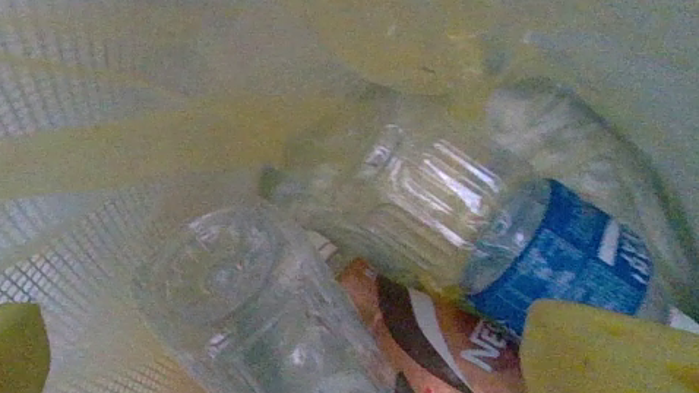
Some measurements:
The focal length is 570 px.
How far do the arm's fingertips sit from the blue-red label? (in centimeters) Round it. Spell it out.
Seventeen centimetres

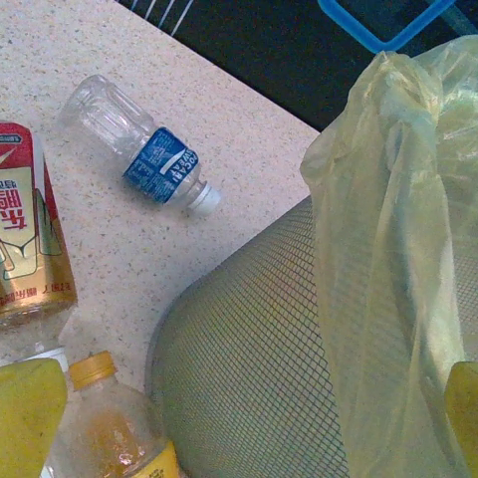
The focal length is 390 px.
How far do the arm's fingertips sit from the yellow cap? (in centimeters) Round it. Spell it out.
Twenty-two centimetres

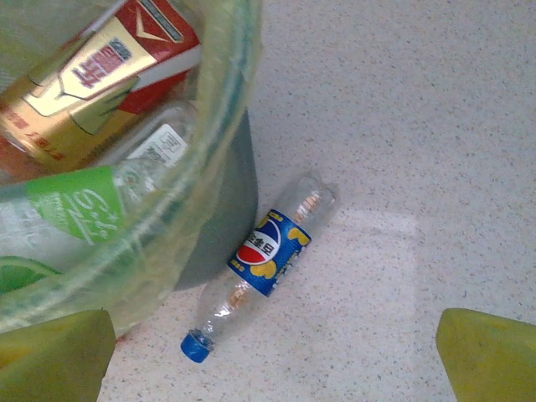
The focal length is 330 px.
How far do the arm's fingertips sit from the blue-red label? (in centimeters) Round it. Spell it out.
Twenty-four centimetres

